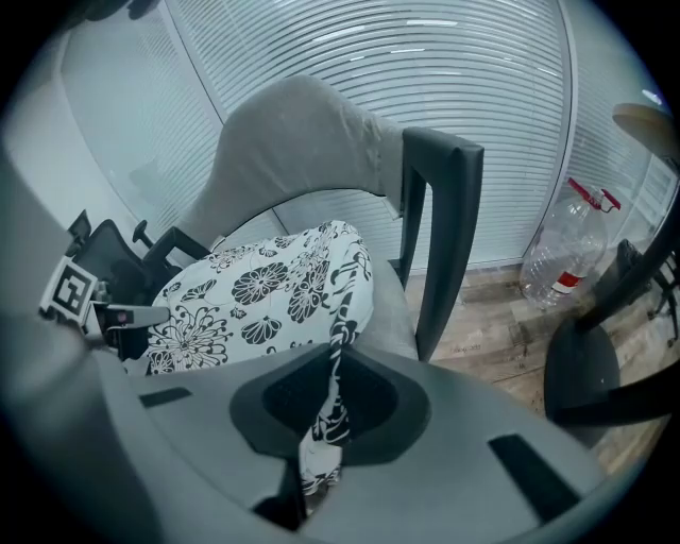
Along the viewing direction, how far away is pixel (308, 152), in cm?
28.2 cm
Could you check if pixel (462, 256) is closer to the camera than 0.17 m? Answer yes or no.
yes
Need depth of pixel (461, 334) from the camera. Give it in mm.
511 mm
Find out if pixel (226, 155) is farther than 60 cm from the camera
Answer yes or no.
no
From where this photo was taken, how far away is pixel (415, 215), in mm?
183 mm
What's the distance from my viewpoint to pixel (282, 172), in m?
0.323 m
